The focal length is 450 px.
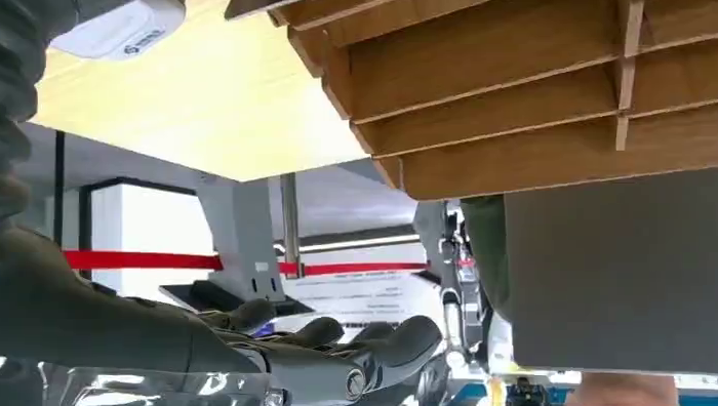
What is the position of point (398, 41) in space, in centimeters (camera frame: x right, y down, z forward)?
(1.6, -6.8, 19.2)

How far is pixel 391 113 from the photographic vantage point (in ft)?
0.62

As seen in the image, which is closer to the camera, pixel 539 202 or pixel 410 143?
pixel 410 143

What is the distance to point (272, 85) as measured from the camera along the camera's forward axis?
39.6 cm

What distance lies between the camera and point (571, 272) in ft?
0.92

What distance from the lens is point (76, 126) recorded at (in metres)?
0.44

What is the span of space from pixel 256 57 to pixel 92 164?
3.19m

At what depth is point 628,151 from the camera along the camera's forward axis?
197 millimetres

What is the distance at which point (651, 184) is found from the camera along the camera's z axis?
269 mm

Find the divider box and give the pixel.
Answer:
(530, 87)

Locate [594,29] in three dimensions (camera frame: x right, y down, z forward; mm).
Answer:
(81, -60, 161)

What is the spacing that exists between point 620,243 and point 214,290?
4.474ft

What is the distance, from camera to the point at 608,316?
0.866ft

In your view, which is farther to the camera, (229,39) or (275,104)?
(275,104)

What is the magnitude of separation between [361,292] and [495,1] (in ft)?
26.03

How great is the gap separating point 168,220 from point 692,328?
3878 millimetres

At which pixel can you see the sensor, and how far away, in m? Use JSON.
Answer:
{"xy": [115, 30], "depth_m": 0.246}

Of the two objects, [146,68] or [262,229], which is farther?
[262,229]

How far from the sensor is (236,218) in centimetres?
146.6
